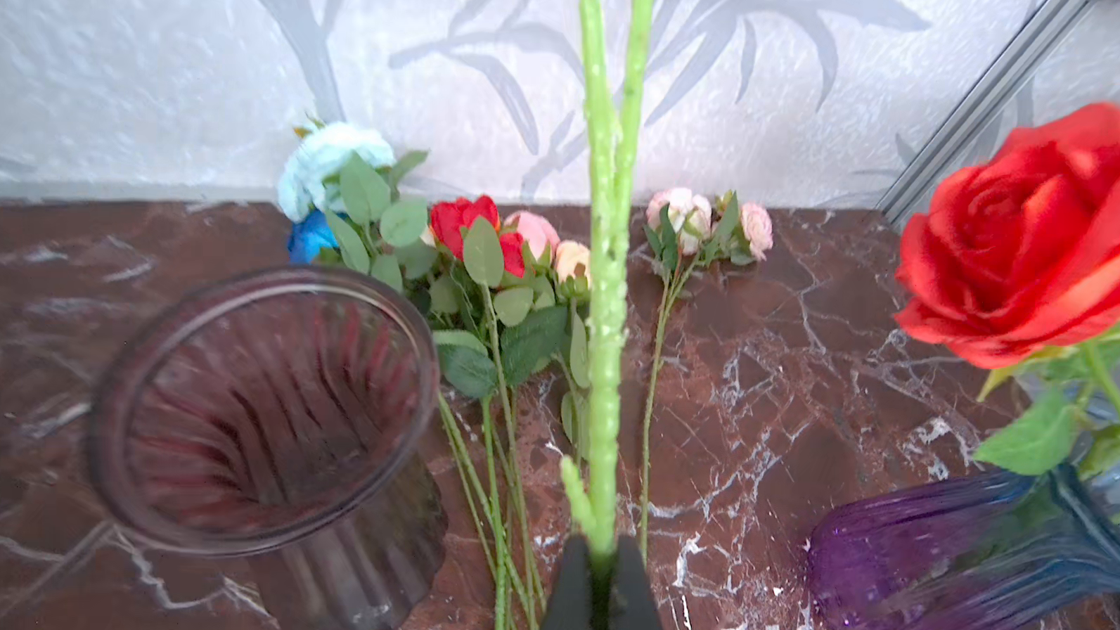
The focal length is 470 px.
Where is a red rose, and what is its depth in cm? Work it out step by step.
Position in the image: (1054, 233)
Endpoints: (997, 154), (1117, 320)
Size in the image = √((1117 − 997)² + (320 − 154)²) = 205 px
Actual size ≈ 5.6 cm
Depth = focal length × actual size ÷ size in the image = 470 × 5.6 ÷ 205 = 12.8 cm
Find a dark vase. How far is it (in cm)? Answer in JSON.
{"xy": [263, 408], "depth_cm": 19.7}
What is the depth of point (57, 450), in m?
0.306
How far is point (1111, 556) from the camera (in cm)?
20.7
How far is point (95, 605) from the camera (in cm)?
26.8
